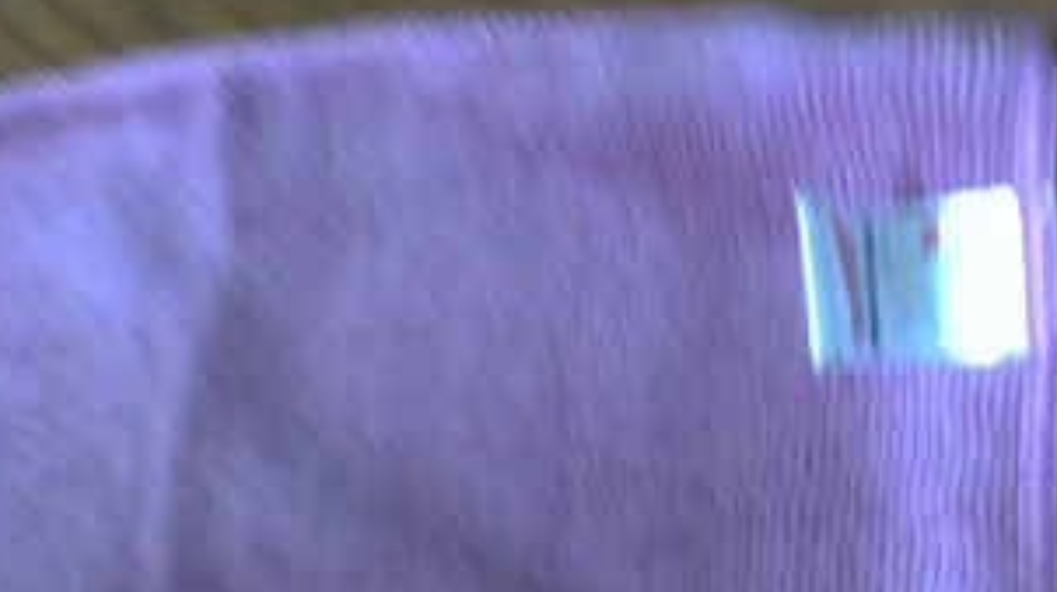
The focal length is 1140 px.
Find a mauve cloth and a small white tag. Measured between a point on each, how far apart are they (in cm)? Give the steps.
Mauve cloth: at (208, 485), depth ≈ 20.0 cm
Small white tag: at (915, 278), depth ≈ 16.1 cm
Gap across the image ≈ 11.6 cm
Depth gap = 20.0 - 16.1 = 3.9 cm
Straight-line distance = √(gap across the image² + depth gap²) = √(11.6² + 3.9²) = 12.2 cm
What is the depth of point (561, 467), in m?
0.178
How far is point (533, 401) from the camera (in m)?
0.181
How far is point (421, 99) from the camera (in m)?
0.199
